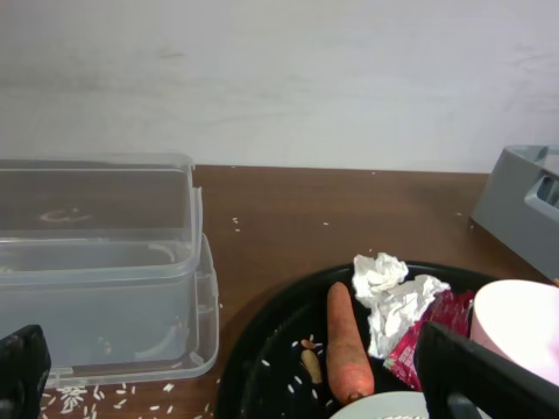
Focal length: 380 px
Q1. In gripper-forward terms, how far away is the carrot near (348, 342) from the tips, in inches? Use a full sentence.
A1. The along-axis distance from the fingertips to the carrot near (348, 342) works out to 5.5 in.

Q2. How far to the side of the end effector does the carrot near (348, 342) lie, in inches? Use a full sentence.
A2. To line the gripper up with the carrot near (348, 342), it needs to move 3.4 in to the right.

